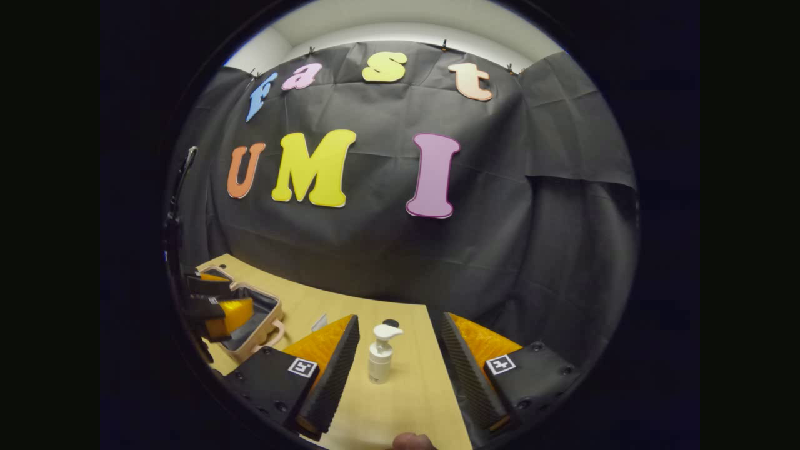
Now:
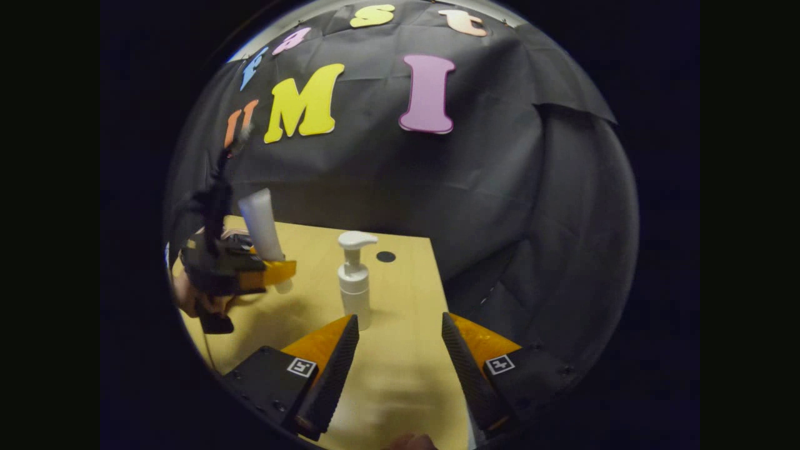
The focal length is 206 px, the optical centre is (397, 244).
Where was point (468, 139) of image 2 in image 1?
[465, 218]
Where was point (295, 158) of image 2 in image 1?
[305, 224]
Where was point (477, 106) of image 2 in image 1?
[476, 184]
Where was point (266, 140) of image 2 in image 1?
[274, 197]
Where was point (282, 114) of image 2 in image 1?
[292, 174]
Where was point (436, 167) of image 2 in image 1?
[436, 244]
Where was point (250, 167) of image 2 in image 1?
[257, 219]
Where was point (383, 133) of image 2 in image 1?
[391, 216]
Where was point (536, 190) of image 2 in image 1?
[523, 259]
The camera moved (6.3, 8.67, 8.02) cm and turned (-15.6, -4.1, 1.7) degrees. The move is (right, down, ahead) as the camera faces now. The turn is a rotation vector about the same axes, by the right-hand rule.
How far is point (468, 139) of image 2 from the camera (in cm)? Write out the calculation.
Same point in image 1: (465, 218)
Lens distortion: too large to triangulate
Depth by eye ≈ 58.0 cm
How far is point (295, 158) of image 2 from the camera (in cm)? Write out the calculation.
Same point in image 1: (305, 224)
Lens distortion: too large to triangulate
Depth by eye ≈ 62.5 cm
